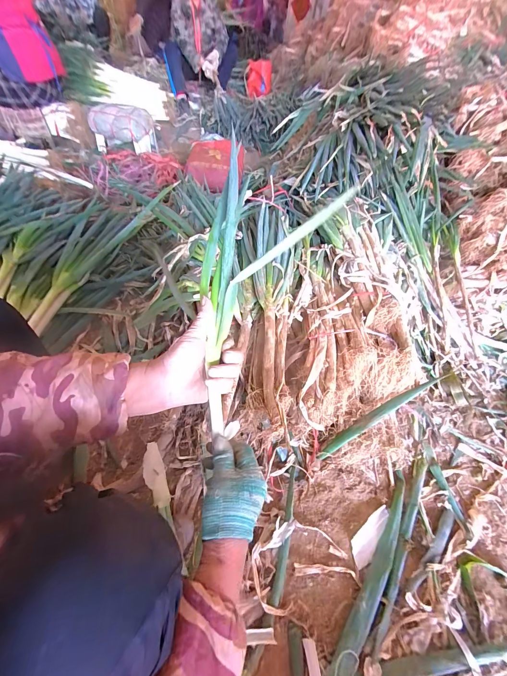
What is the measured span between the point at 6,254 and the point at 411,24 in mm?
2408

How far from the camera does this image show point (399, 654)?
0.55 metres

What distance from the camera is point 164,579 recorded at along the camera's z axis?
0.738 ft

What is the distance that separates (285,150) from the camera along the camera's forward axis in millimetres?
1821

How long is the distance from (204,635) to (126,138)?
2.09 m

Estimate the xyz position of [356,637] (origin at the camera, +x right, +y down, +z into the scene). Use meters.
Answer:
(0.208, 0.607, 0.554)

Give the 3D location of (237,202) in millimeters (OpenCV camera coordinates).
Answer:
(-28, -241, 488)

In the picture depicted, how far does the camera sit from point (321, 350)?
29.13 inches

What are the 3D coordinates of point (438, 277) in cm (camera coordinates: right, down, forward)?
(73.1, -24.0, 108.2)

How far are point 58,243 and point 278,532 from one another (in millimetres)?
1104

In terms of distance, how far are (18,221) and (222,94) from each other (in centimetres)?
192.8

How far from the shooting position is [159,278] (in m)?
0.98

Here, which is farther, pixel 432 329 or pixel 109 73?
pixel 109 73

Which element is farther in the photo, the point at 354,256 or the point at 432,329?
the point at 432,329

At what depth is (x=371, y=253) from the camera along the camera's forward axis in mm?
914

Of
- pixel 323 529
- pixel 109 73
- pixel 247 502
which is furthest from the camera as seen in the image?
pixel 109 73

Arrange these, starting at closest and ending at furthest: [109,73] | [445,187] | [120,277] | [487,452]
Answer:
[487,452]
[120,277]
[445,187]
[109,73]

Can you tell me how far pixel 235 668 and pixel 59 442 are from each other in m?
0.29

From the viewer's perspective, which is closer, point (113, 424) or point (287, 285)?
point (113, 424)

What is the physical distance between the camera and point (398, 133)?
101.1cm

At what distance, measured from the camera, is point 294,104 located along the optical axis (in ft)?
7.06

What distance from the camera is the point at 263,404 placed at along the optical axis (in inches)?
25.76

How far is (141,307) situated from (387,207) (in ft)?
3.40
